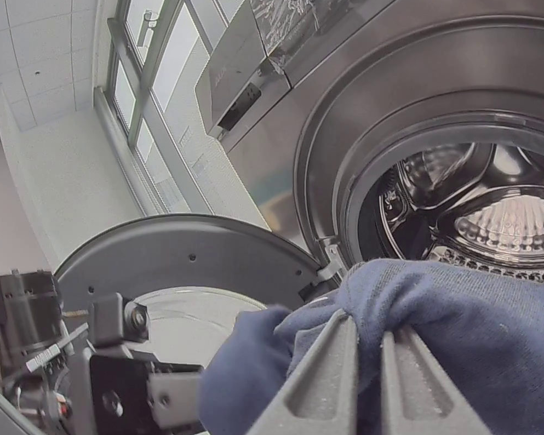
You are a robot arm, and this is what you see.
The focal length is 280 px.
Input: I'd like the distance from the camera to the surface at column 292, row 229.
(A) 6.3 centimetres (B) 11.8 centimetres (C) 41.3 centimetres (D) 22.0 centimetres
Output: (C) 41.3 centimetres
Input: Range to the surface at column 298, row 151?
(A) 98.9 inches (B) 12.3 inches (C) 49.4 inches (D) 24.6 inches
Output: (B) 12.3 inches
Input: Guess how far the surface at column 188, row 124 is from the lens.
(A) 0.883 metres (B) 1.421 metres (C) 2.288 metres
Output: (C) 2.288 metres
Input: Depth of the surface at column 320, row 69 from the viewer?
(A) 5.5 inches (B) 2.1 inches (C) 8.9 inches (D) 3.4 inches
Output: (C) 8.9 inches
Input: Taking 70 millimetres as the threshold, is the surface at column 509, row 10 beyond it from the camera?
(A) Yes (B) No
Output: (A) Yes
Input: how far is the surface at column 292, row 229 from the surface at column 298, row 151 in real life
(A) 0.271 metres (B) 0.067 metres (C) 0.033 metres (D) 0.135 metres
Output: (D) 0.135 metres
